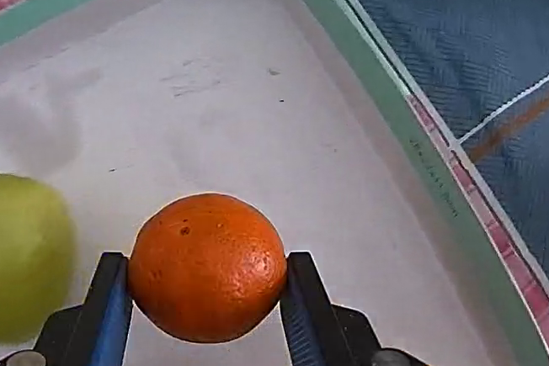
[request] Teleop here, how wide is the orange at x=205, y=264 so I can set the jaws? Roughly is fine.
[reply] 0.03 m
[request] I need the actual distance from the orange at x=205, y=264 to the green fruit at x=13, y=238, not the on-screen one. Roughly is fine.
[reply] 0.06 m
[request] Compute the depth of the orange at x=205, y=264 in camera coordinates. Roughly is fine.
[reply] 0.10 m
